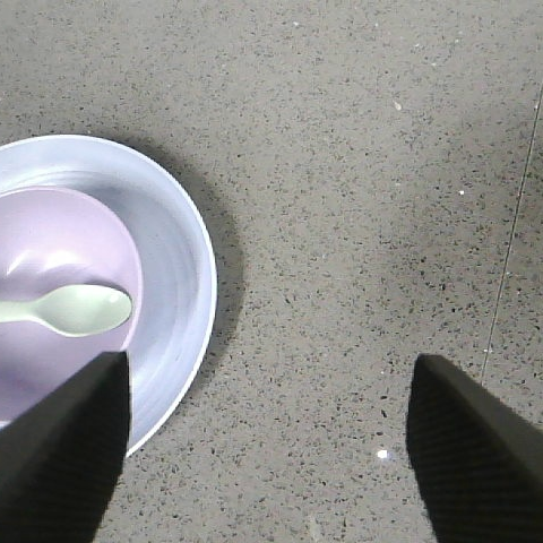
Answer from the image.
Input: What side-to-side motion aligns the claw with the bowl at [169, 338] (cm)? Leave out the unit. Positive means left.
Output: 6.3
Input: How much reach is still needed along the approach axis to get level with the bowl at [169, 338] (cm)? Leave out the unit.
Output: 20.4
